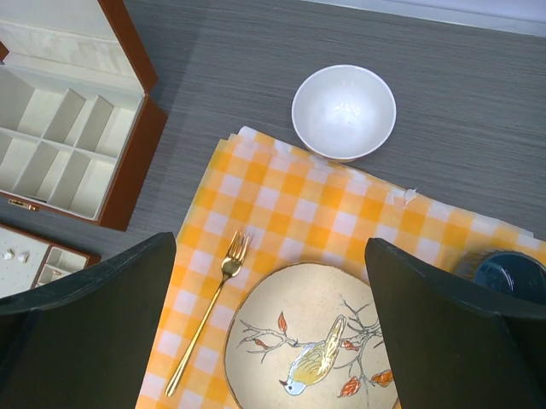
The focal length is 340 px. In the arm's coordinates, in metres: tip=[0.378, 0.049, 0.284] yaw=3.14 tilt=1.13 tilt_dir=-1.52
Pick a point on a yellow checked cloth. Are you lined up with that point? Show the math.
Yellow checked cloth: pixel (305, 208)
Where the gripper would land if it went straight down: (296, 272)
Gap right in the image ≈ 0.012 m
Gap up in the image ≈ 0.080 m
Image right, in the arm's axes = (cos(yaw), sin(yaw)) = (cos(3.14), sin(3.14)) = (-1.000, 0.002)
Image up, in the arm's axes = (-sin(yaw), cos(yaw)) = (-0.002, -1.000)
Move = gap right × image right + gap up × image up = 0.012 × (-1.000, 0.002) + 0.080 × (-0.002, -1.000) = (-0.012, -0.080) m
Goal = tip + move = (0.378, 0.049) + (-0.012, -0.080) = (0.366, -0.031) m
Length of the move = √((-0.012)² + (-0.080)²) = 0.081 m
Lined up (within 0.02 m)? 0.081 ≥ 0.02, so no
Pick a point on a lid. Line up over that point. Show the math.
Lid: pixel (80, 38)
Where the gripper would land if it went straight down: (296, 272)
Gap right in the image ≈ -0.244 m
Gap up in the image ≈ 0.266 m
Image right, in the arm's axes = (cos(yaw), sin(yaw)) = (cos(3.14), sin(3.14)) = (-1.000, 0.002)
Image up, in the arm's axes = (-sin(yaw), cos(yaw)) = (-0.002, -1.000)
Move = gap right × image right + gap up × image up = -0.244 × (-1.000, 0.002) + 0.266 × (-0.002, -1.000) = (0.243, -0.266) m
Goal = tip + move = (0.378, 0.049) + (0.243, -0.266) = (0.621, -0.217) m
Length of the move = √(0.243² + (-0.266)²) = 0.360 m
Lined up already (within 0.02 m)? 0.360 ≥ 0.02, so no
